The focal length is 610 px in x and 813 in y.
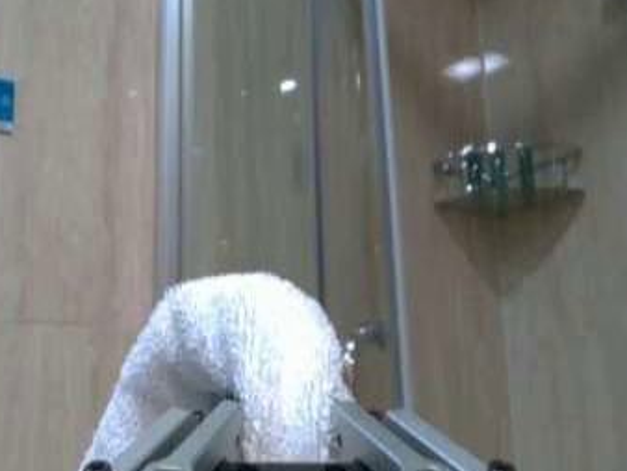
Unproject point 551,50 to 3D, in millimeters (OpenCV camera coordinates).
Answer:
(537, -317, 1424)

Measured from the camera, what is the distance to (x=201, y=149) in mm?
997

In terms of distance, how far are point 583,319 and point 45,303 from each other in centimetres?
106.7

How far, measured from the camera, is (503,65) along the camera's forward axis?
1.517 metres

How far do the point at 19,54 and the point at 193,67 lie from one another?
282 millimetres

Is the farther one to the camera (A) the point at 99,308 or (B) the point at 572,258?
(B) the point at 572,258

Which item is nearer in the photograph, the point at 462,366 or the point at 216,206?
the point at 216,206

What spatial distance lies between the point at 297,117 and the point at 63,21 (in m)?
0.446

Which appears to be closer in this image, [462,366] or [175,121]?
[175,121]

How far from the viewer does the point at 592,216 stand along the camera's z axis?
1.333 meters

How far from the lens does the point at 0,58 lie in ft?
2.816

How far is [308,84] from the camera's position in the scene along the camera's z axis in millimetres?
717

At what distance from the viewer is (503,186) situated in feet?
4.513

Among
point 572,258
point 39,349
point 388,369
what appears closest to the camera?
point 388,369

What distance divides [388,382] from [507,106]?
3.357ft

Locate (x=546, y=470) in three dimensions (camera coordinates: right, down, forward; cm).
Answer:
(48.9, 37.1, 136.2)

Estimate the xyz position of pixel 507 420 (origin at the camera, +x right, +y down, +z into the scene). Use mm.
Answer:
(429, 308, 1428)

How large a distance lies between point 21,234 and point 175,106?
295mm

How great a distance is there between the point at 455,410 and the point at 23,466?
873mm

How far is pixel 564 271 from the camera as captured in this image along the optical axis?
1.372 meters

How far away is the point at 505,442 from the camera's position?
1401mm

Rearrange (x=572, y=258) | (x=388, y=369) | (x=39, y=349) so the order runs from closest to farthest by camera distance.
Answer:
(x=388, y=369)
(x=39, y=349)
(x=572, y=258)

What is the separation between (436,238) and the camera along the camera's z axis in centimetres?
138.0
